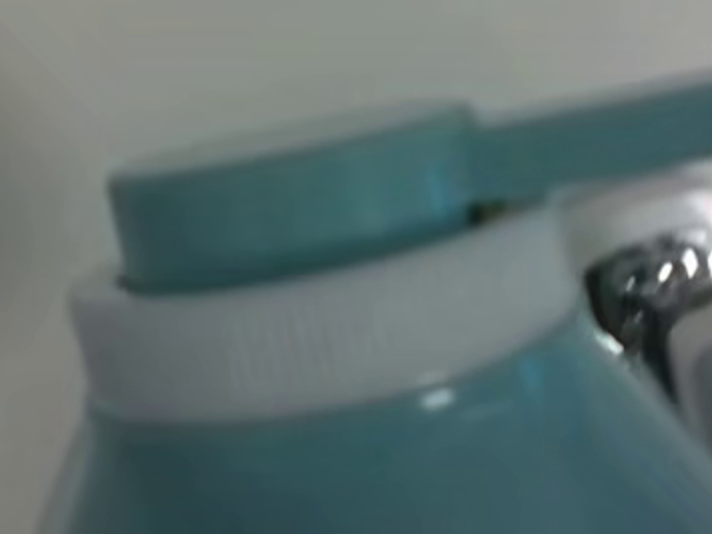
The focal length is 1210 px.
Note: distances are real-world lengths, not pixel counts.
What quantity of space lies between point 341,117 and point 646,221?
0.231ft

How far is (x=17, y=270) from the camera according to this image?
0.803 ft

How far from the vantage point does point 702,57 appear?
0.856 feet

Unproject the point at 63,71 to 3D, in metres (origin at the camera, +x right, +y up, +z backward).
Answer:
(-0.057, 0.038, -0.241)

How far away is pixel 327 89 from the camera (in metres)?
0.248

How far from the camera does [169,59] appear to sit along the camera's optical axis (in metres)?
0.243

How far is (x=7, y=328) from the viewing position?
0.246 metres

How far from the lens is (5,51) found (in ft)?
0.783

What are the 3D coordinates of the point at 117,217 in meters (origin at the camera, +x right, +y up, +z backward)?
(-0.047, 0.010, -0.243)

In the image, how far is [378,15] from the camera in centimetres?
24.7

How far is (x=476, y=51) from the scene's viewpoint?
25.2 centimetres

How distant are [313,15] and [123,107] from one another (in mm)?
42

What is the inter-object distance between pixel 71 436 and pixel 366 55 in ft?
0.323

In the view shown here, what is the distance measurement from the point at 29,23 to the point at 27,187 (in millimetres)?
32

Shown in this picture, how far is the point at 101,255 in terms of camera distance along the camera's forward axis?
0.810 ft

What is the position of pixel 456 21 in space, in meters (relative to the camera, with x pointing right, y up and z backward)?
(0.021, 0.051, -0.250)
